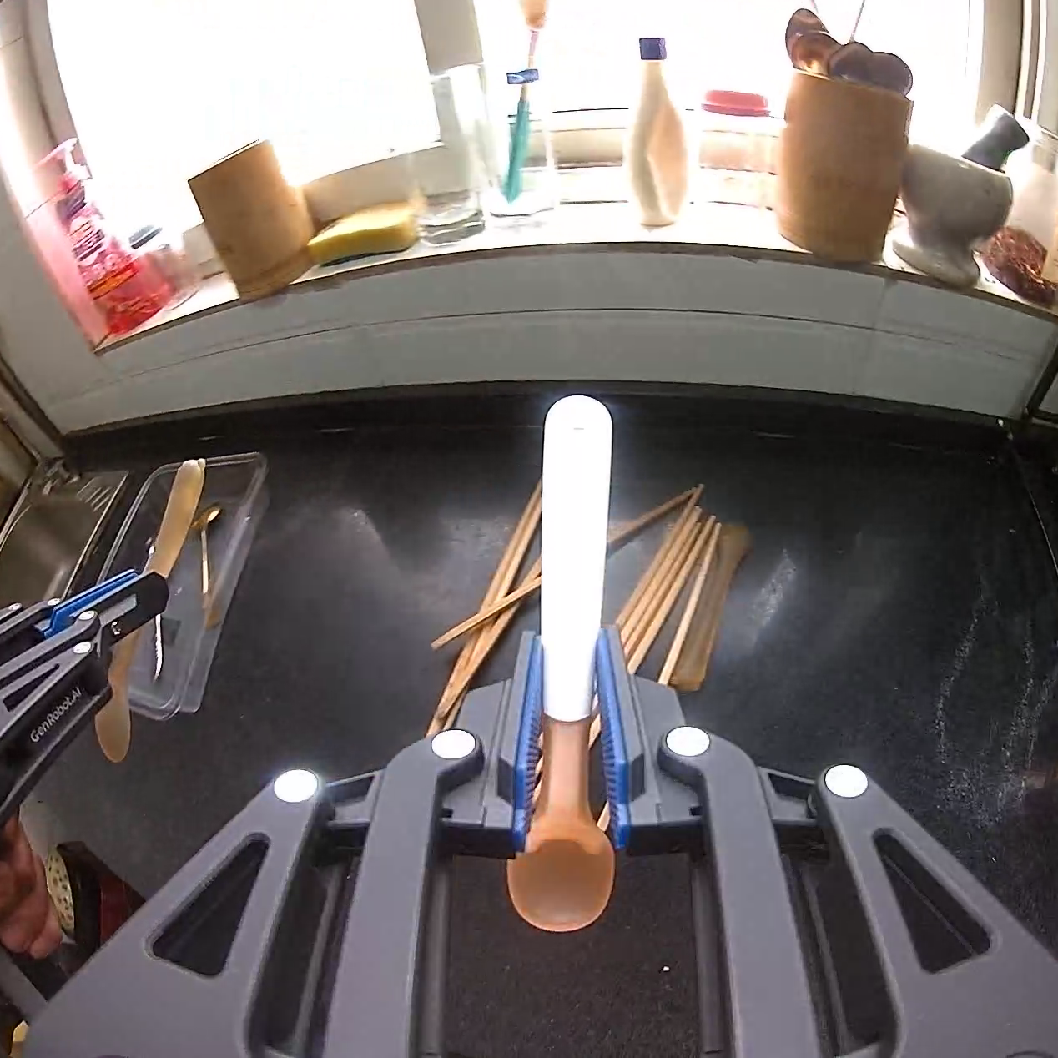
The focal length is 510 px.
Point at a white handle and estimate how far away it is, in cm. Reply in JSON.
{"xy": [578, 426], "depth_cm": 13.8}
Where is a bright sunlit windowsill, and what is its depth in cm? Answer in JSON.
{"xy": [708, 227], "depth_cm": 33.6}
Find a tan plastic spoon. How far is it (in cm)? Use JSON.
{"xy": [189, 498], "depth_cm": 18.5}
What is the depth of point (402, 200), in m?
0.369
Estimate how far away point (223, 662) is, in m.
0.355
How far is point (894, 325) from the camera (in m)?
0.336
